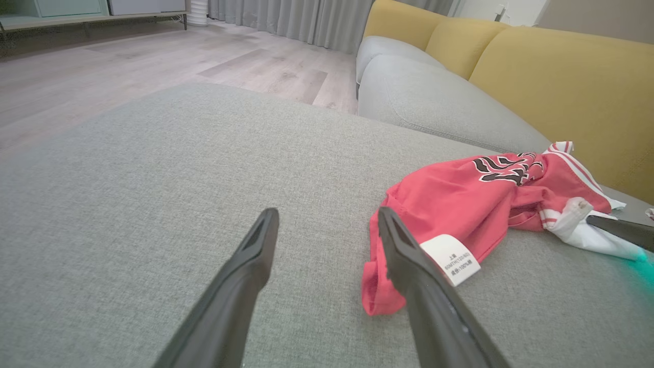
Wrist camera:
depth of the spot at (303, 34) ... 324 centimeters.
dist the white label at (452, 258) to the yellow backrest at (562, 76) ... 108 centimeters.
farther from camera (the spot at (596, 32) vs the spot at (486, 255)) ... The spot at (596, 32).
which farther the spot at (416, 18) vs the yellow backrest at (562, 76) ... The spot at (416, 18).
